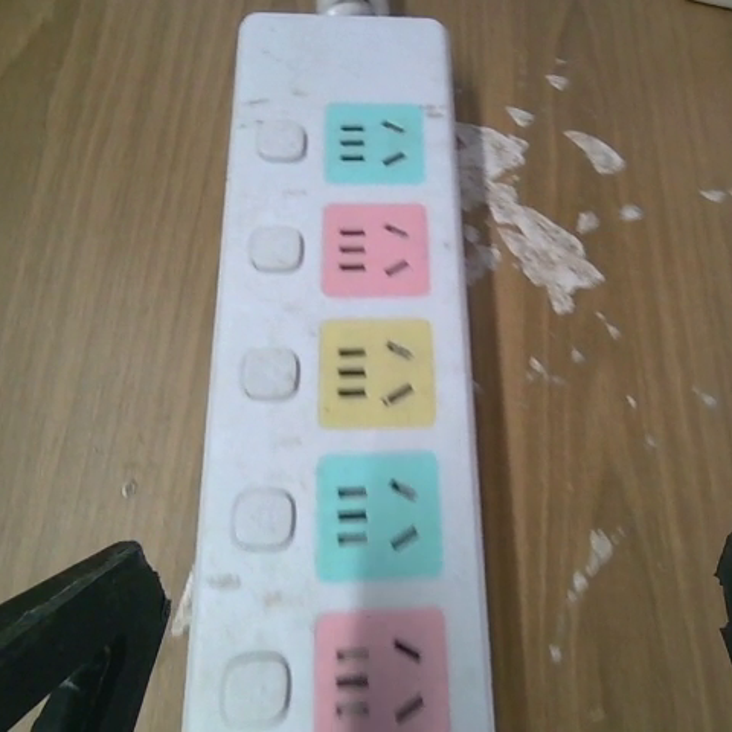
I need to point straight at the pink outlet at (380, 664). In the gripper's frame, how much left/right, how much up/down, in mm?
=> 15 mm to the left / 64 mm down.
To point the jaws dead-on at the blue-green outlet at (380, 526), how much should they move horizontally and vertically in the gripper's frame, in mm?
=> 16 mm to the left / 40 mm down.
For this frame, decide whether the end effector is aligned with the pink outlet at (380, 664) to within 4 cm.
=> No.
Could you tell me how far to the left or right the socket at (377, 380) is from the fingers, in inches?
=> 0.7 in to the left.
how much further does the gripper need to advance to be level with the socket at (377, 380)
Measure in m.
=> 0.087 m.
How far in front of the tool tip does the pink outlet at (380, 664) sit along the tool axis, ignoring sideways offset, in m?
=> 0.032 m.
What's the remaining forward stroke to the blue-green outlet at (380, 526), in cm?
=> 5.7 cm.
